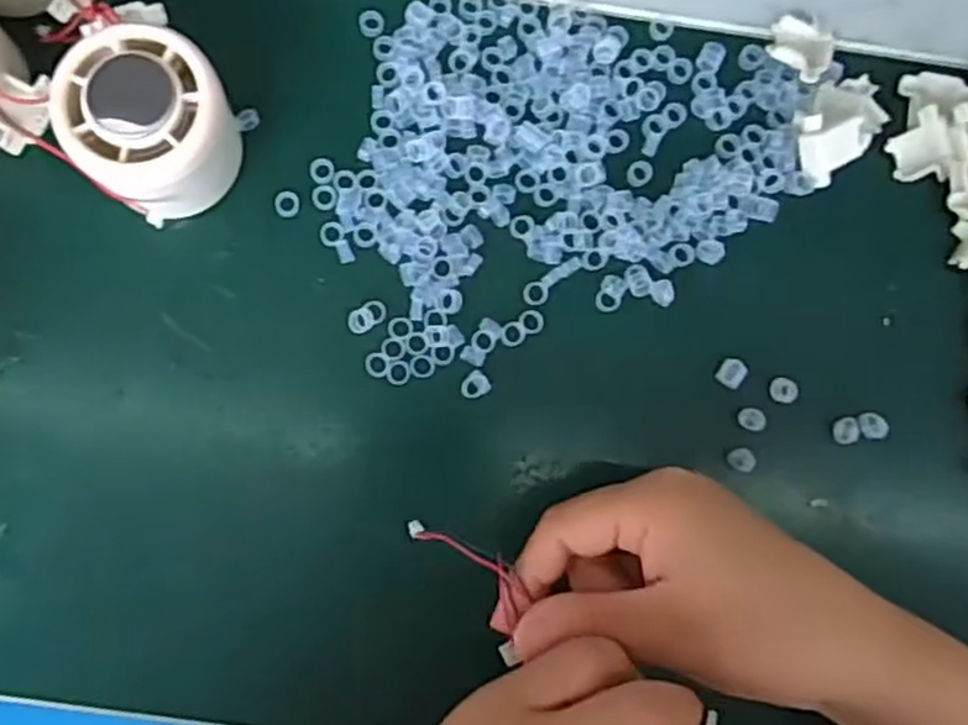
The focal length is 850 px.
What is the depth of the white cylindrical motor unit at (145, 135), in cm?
30.8
